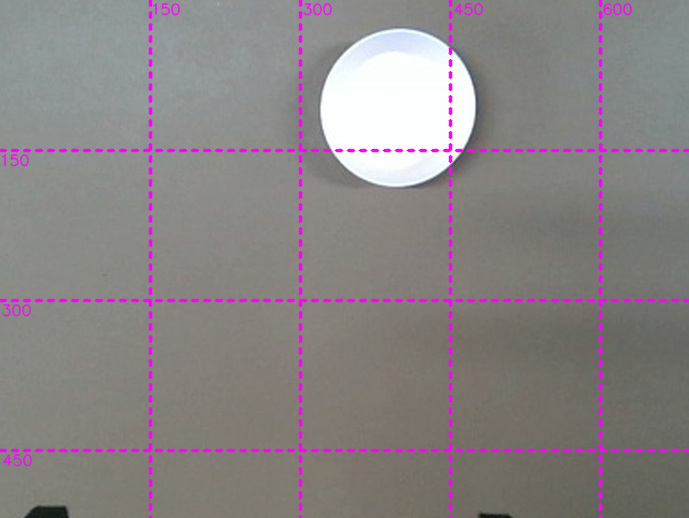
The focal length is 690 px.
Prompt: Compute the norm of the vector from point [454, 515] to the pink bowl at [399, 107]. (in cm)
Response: about 37.5 centimetres

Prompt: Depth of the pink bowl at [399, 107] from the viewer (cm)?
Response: about 57.4 centimetres

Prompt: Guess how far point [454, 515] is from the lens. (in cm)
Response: about 64.0 centimetres

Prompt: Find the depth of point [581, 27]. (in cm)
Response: about 56.8 centimetres

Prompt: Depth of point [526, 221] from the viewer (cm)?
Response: about 59.5 centimetres

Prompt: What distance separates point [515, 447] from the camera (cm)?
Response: about 62.7 centimetres

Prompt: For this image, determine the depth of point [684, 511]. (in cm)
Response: about 63.2 centimetres

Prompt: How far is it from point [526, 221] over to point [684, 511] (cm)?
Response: about 31.0 centimetres

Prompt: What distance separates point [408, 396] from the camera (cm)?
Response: about 62.2 centimetres

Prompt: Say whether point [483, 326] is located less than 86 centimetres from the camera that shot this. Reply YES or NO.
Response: YES

